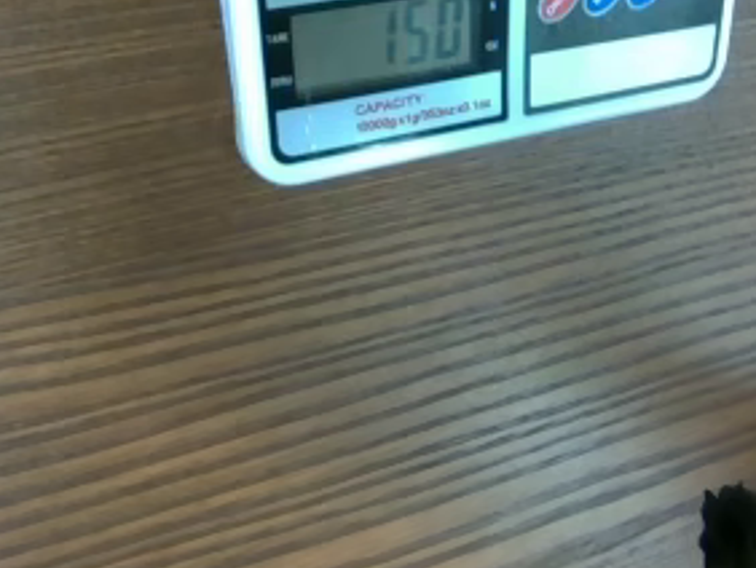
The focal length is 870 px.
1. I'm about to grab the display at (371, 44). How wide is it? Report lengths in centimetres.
2.0 centimetres
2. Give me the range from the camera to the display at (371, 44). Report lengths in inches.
8.4 inches
